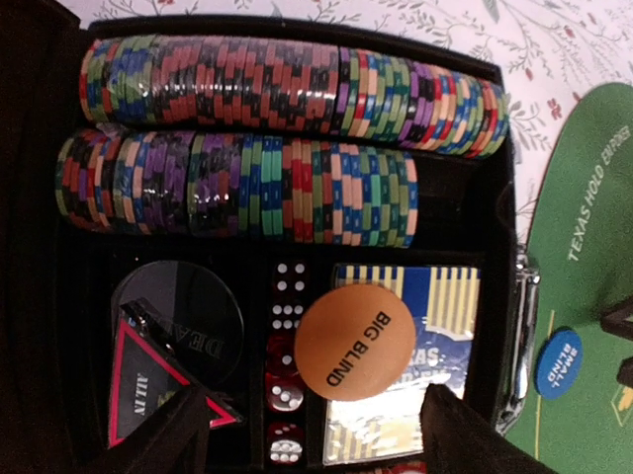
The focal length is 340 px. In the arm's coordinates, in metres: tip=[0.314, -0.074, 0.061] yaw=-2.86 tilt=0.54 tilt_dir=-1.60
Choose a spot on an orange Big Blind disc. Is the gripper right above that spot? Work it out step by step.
Orange Big Blind disc: at (354, 341)
Where the gripper would land: (303, 376)
Gap right in the image ~ 0.019 m
Gap up in the image ~ 0.013 m
Image right, in the arm's axes = (cos(yaw), sin(yaw)) = (cos(-2.86), sin(-2.86)) = (-0.961, -0.278)
Image up, in the arm's axes = (-sin(yaw), cos(yaw)) = (0.278, -0.961)
Move = gap right * image right + gap up * image up = 0.019 * (-0.961, -0.278) + 0.013 * (0.278, -0.961) = (-0.015, -0.018) m
Target = tip + move = (0.314, -0.074) + (-0.015, -0.018) = (0.299, -0.092) m
Length of the move = sqrt((-0.015)**2 + (-0.018)**2) = 0.023 m
Lined up (within 0.02 m)? 0.023 >= 0.02, so no
